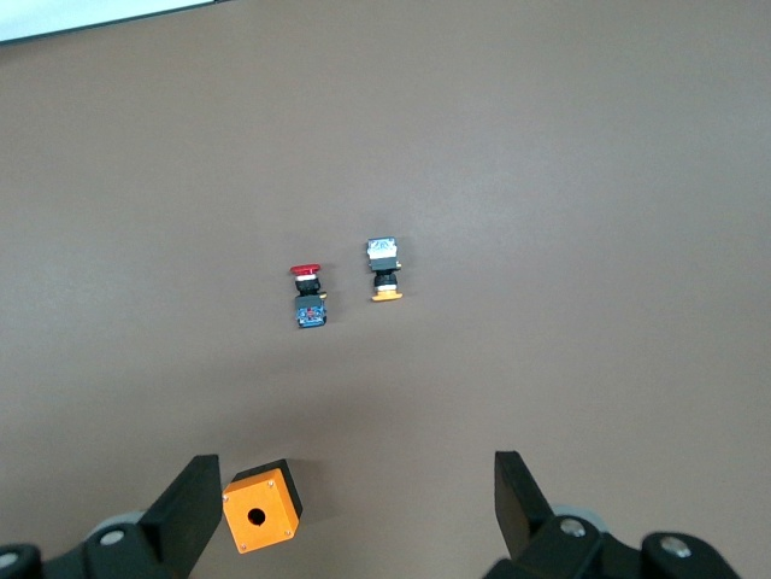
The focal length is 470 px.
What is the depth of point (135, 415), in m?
0.618
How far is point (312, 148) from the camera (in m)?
0.596
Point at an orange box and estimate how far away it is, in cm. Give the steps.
Position in the image: (260, 501)
Opposite edges: (249, 469), (274, 543)
Size in the image = sqrt((274 - 249)^2 + (543 - 469)^2) = 78 px
True size: about 9.5 cm
Depth = focal length * true size / size in the image = 470 * 9.5 / 78 = 57.2 cm
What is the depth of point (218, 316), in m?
0.611
